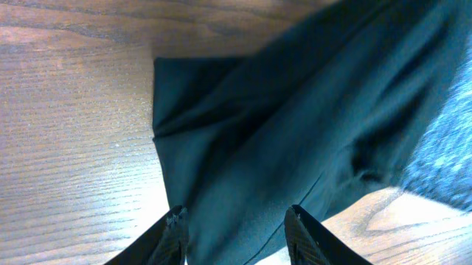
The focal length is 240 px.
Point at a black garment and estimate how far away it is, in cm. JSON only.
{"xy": [290, 124], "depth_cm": 22.9}
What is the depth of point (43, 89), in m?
0.186
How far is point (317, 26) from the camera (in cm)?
23.7
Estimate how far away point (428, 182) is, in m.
0.288
